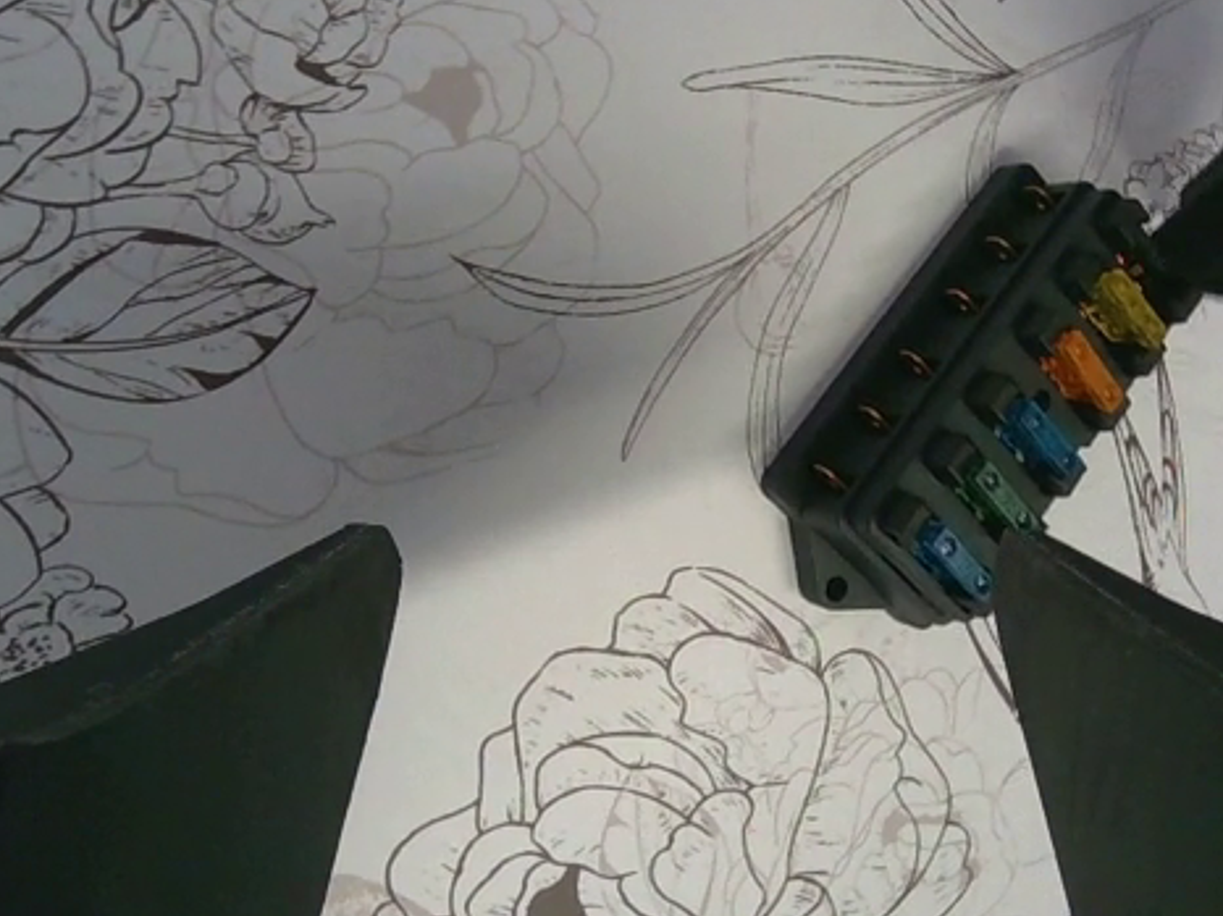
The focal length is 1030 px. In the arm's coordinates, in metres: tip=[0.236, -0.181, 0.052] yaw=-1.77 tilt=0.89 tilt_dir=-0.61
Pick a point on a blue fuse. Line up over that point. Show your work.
Blue fuse: at (1027, 431)
Spot straight below the gripper: (557, 500)
Error right in the picture ~ 0.082 m
Error up in the picture ~ 0.013 m
Picture right, in the arm's axes = (cos(yaw), sin(yaw)) = (cos(-1.77), sin(-1.77)) = (-0.198, -0.980)
Picture up, in the arm's axes = (-sin(yaw), cos(yaw)) = (0.980, -0.198)
Move = error right * picture right + error up * picture up = 0.082 * (-0.198, -0.980) + 0.013 * (0.980, -0.198) = (-0.003, -0.083) m
Goal = tip + move = (0.236, -0.181) + (-0.003, -0.083) = (0.233, -0.264) m
Length of the move = sqrt((-0.003)**2 + (-0.083)**2) = 0.083 m
Already lined up (within 0.02 m)? 0.083 >= 0.02, so no
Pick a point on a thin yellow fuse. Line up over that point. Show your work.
Thin yellow fuse: at (1119, 308)
Spot straight below the gripper: (557, 500)
Error right in the picture ~ 0.109 m
Error up in the picture ~ 0.036 m
Picture right, in the arm's axes = (cos(yaw), sin(yaw)) = (cos(-1.77), sin(-1.77)) = (-0.198, -0.980)
Picture up, in the arm's axes = (-sin(yaw), cos(yaw)) = (0.980, -0.198)
Move = error right * picture right + error up * picture up = 0.109 * (-0.198, -0.980) + 0.036 * (0.980, -0.198) = (0.014, -0.114) m
Goal = tip + move = (0.236, -0.181) + (0.014, -0.114) = (0.250, -0.295) m
Length of the move = sqrt(0.014**2 + (-0.114)**2) = 0.115 m
Already lined up (within 0.02 m)? 0.115 >= 0.02, so no
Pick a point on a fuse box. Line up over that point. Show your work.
Fuse box: at (946, 439)
Spot straight below the gripper: (557, 500)
Error right in the picture ~ 0.067 m
Error up in the picture ~ 0.011 m
Picture right, in the arm's axes = (cos(yaw), sin(yaw)) = (cos(-1.77), sin(-1.77)) = (-0.198, -0.980)
Picture up, in the arm's axes = (-sin(yaw), cos(yaw)) = (0.980, -0.198)
Move = error right * picture right + error up * picture up = 0.067 * (-0.198, -0.980) + 0.011 * (0.980, -0.198) = (-0.002, -0.068) m
Goal = tip + move = (0.236, -0.181) + (-0.002, -0.068) = (0.234, -0.249) m
Length of the move = sqrt((-0.002)**2 + (-0.068)**2) = 0.068 m
Already lined up (within 0.02 m)? 0.068 >= 0.02, so no
